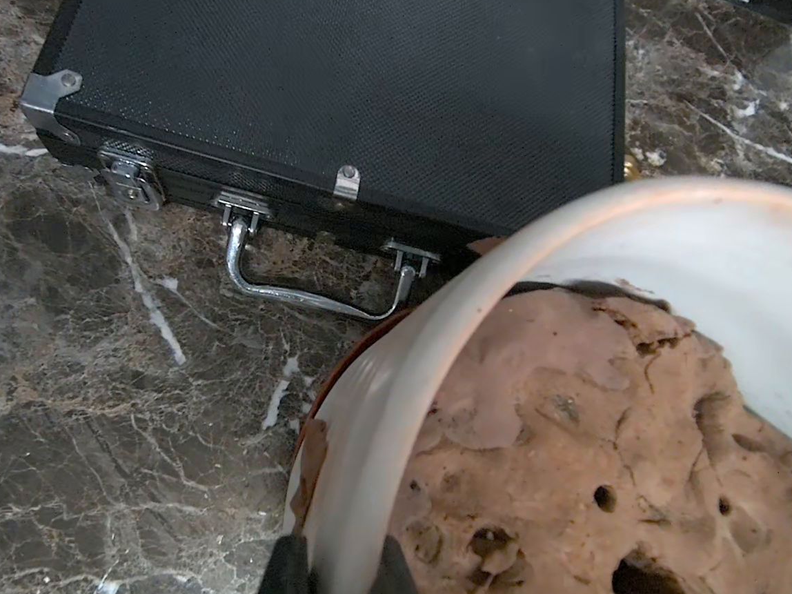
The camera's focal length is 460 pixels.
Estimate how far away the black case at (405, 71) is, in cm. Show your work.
Actual size ≈ 29.8 cm
Opposite edges: (47, 40), (623, 91)
Apparent size = √((623 - 47)² + (91 - 40)²) = 578 px
Depth = focal length · actual size / apparent size = 460 · 29.8 / 578 = 23.7 cm
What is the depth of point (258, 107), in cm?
22.0
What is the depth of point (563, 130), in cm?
25.1
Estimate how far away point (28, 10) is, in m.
0.28
